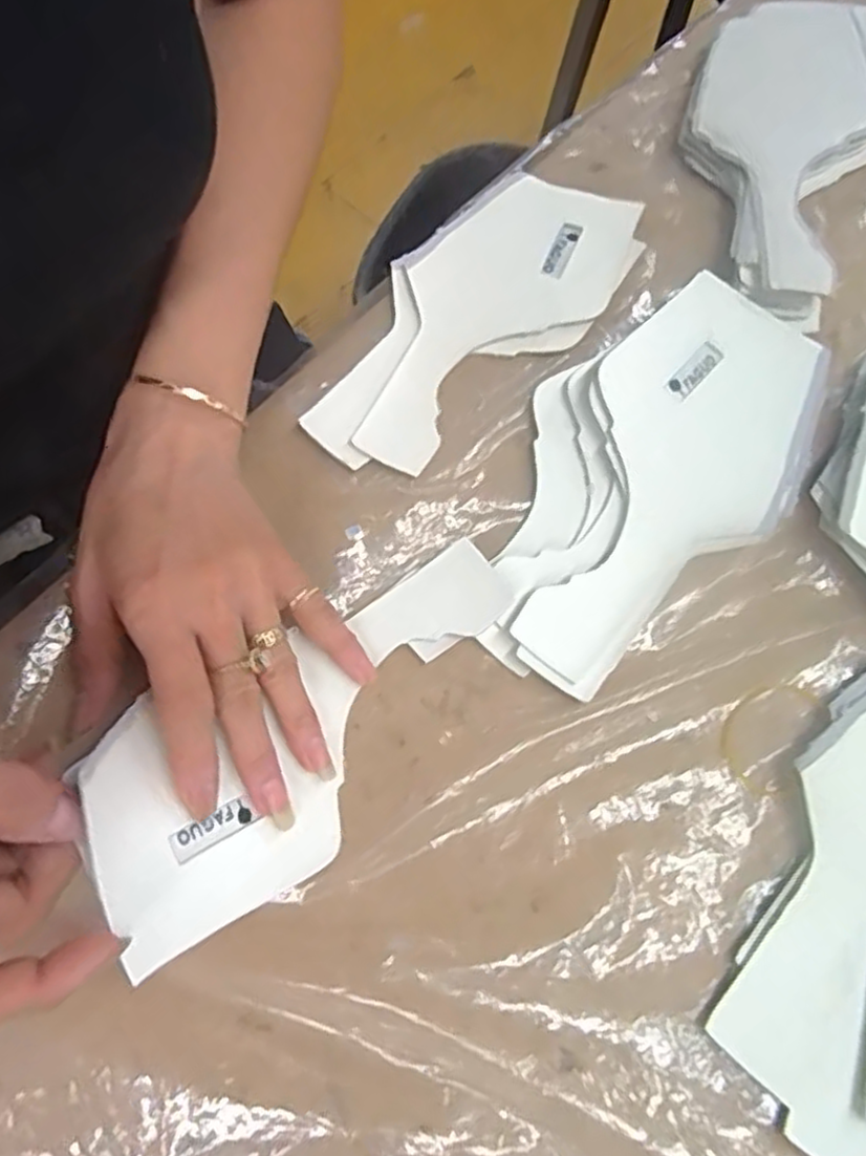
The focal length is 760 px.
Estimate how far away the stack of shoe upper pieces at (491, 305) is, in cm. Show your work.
Edges: (329, 454), (634, 201)
Real span ≈ 19.3 cm
Span in pixels = √((634 - 329)² + (454 - 201)²) = 396 px
Distance from the camera = focal length · real span / span in pixels = 760 · 19.3 / 396 = 37.0 cm
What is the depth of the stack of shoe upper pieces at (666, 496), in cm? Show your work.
Edges: (484, 648), (816, 341)
Real span ≈ 19.7 cm
Span in pixels = √((816 - 484)² + (648 - 341)²) = 452 px
Distance from the camera = focal length · real span / span in pixels = 760 · 19.7 / 452 = 33.1 cm
